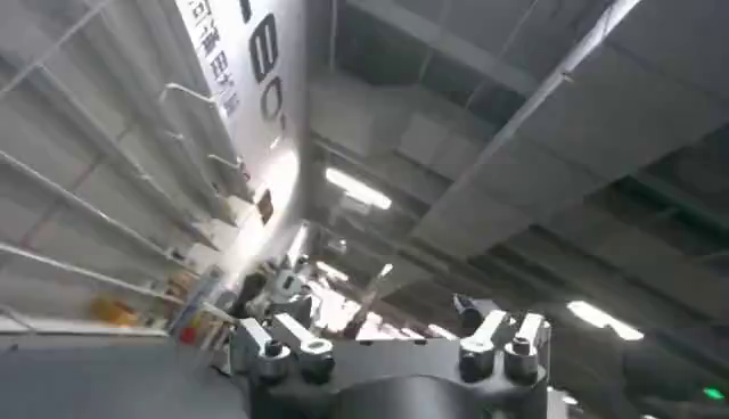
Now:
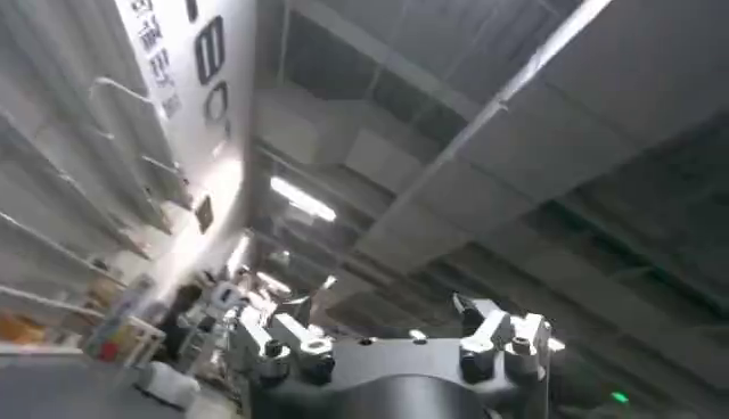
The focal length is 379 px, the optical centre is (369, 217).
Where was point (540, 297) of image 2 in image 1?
[614, 283]
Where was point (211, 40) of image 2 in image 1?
[264, 38]
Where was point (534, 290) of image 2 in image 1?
[608, 276]
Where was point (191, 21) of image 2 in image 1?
[246, 21]
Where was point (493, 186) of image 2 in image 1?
[557, 165]
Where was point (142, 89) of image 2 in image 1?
[206, 91]
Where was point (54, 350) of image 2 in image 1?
[144, 332]
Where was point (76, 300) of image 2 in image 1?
[160, 287]
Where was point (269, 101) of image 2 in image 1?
[321, 93]
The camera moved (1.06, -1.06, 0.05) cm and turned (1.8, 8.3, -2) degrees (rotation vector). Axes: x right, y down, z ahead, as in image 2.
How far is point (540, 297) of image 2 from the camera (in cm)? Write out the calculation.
In image 1: (614, 283)
Lens distortion: small
Corrected for the turn = (614, 283) rotated by (-1.8, -8.3, 2) degrees = (541, 297)
Disparity in x = 541 − 540 = 1 px, too small to triangulate
Depth by eye ≈ 578.1 cm
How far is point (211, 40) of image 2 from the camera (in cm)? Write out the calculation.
In image 1: (264, 38)
Lens distortion: small
Corrected for the turn = (264, 38) rotated by (-1.8, -8.3, 2) degrees = (211, 39)
Disparity in y = 39 − 40 = -1 px, too small to triangulate
Depth by eye ≈ 354.5 cm
